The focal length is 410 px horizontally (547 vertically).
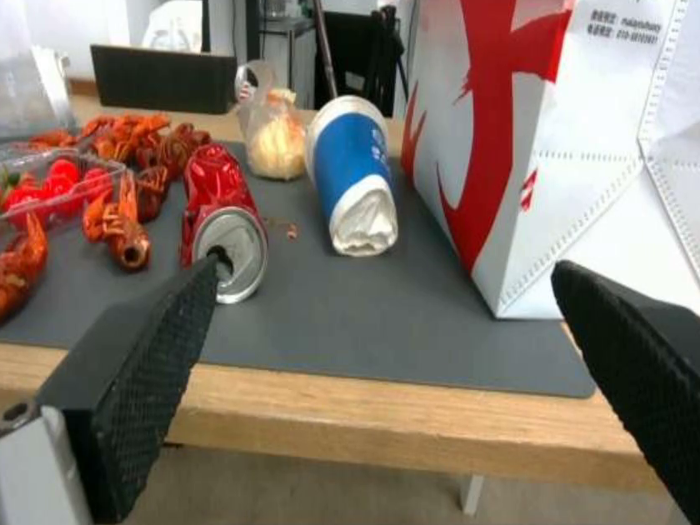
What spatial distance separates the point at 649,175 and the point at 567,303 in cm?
22.2

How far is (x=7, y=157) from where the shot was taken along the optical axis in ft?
1.506

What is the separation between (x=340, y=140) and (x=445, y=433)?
23.8 cm

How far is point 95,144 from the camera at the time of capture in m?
0.451

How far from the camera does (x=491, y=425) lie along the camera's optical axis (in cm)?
22.3

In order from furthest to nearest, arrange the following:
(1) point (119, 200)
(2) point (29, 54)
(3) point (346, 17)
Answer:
(3) point (346, 17), (2) point (29, 54), (1) point (119, 200)

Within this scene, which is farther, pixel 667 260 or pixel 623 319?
pixel 667 260

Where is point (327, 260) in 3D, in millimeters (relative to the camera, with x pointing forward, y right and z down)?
(350, -18, -1)

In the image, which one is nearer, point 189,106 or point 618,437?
point 618,437

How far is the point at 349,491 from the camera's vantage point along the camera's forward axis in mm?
1086

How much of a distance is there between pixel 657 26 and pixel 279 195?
0.346 m

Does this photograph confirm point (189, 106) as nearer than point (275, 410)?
No

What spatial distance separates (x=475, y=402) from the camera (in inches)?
9.23

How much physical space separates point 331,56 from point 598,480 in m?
2.718

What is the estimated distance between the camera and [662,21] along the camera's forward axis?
243 mm

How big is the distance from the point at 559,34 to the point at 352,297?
7.34 inches

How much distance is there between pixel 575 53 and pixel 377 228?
0.175m

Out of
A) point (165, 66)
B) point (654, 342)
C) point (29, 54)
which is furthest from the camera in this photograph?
point (165, 66)

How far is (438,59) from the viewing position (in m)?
0.380

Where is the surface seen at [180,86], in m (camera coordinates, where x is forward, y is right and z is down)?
(0.715, -0.301, -0.236)

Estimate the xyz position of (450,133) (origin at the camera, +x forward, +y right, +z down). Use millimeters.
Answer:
(360, 91, -86)

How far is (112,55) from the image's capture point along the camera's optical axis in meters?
0.697

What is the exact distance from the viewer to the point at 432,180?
405 millimetres
